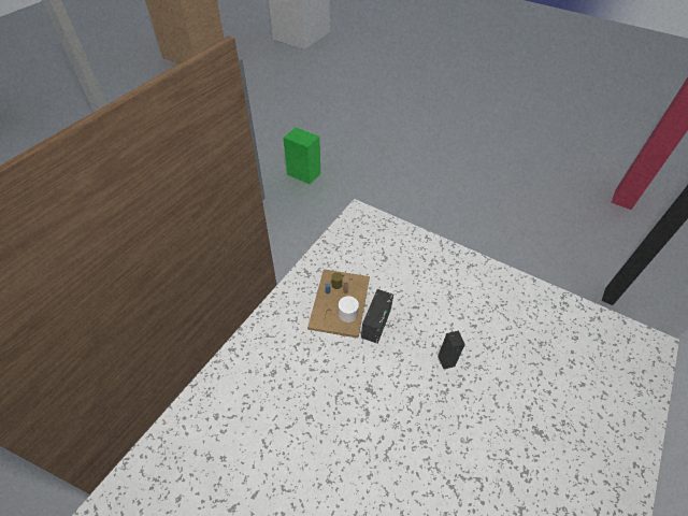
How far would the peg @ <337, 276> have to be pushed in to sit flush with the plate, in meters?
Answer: 0.031
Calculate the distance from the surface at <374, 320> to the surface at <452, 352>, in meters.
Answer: 0.163
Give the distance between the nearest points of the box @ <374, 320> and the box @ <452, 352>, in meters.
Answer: 0.124
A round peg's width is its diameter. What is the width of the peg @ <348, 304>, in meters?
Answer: 0.043
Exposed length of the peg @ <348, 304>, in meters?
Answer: 0.036
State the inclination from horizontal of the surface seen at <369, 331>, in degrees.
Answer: 89
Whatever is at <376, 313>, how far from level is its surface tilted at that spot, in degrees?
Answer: 0
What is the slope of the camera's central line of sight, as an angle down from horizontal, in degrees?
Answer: 50
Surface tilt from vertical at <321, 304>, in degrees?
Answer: 89
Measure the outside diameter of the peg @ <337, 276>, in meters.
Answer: 0.025
